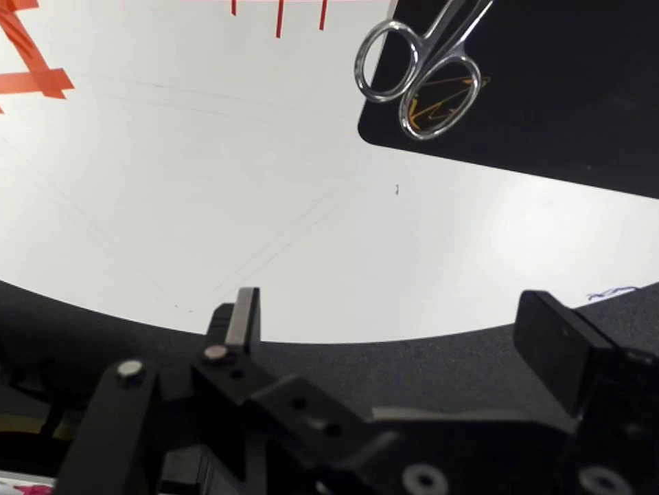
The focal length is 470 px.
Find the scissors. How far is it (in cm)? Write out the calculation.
Location: (427, 62)
Opposite edges: (356, 57), (480, 73)
Size in the image = sqrt((480 - 356)^2 + (73 - 57)^2) = 125 px
Actual size: about 9.1 cm
Depth = focal length * actual size / size in the image = 470 * 9.1 / 125 = 34.2 cm
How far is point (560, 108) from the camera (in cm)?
36.0
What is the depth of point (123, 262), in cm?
57.4
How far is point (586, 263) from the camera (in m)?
0.496
